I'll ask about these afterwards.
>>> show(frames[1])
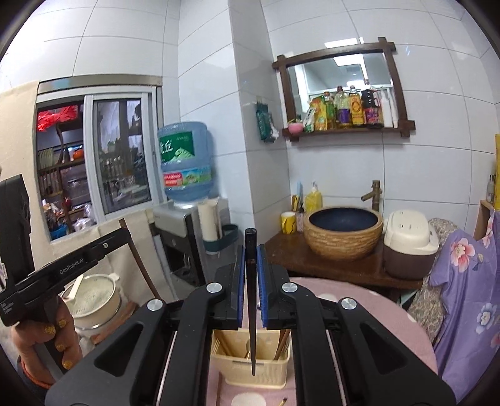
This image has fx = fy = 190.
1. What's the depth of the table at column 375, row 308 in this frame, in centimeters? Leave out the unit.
42.0
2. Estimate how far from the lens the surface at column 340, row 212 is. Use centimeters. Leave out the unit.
94.6
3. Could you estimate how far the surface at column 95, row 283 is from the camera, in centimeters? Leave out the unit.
56.7
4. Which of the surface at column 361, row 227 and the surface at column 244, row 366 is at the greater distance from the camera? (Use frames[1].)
surface at column 361, row 227
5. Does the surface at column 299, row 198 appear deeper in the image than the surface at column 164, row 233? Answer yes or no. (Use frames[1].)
yes
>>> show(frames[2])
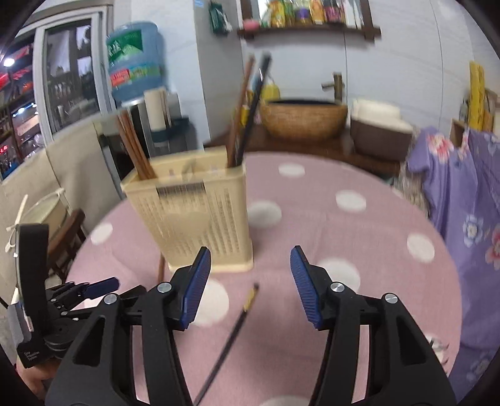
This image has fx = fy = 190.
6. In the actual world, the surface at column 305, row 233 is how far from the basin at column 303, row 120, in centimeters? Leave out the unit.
45.1
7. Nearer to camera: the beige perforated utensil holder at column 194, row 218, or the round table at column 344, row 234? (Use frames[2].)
beige perforated utensil holder
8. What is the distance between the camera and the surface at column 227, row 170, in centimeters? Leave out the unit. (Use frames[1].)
95.3
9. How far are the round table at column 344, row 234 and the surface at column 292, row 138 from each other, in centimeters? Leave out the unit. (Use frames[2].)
48.2
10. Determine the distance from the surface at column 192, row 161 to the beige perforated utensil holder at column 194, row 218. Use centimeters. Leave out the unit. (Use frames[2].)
7.8
